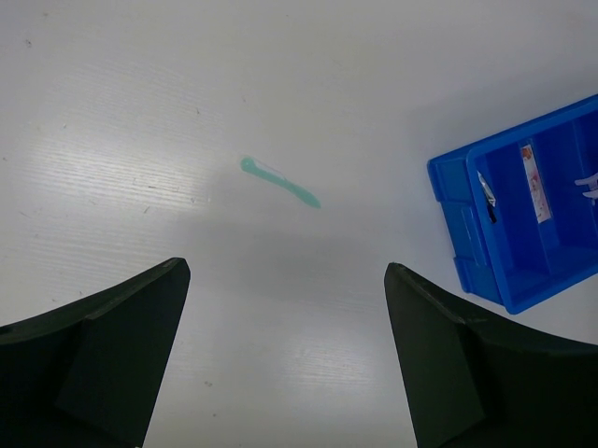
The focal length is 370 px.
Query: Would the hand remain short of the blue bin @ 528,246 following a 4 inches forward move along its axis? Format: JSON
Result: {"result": true}
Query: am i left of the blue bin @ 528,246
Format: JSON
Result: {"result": true}
